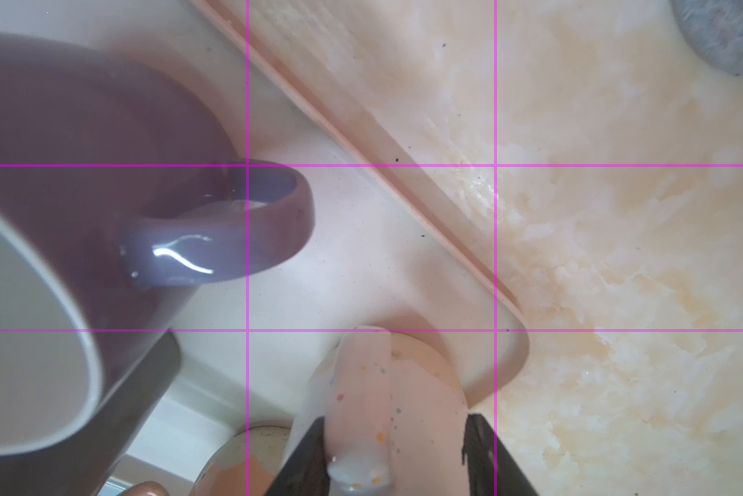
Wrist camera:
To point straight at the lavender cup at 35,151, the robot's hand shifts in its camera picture up.
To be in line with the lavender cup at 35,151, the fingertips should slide 2.6 inches to the left.
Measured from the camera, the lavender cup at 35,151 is 2.3 inches away.
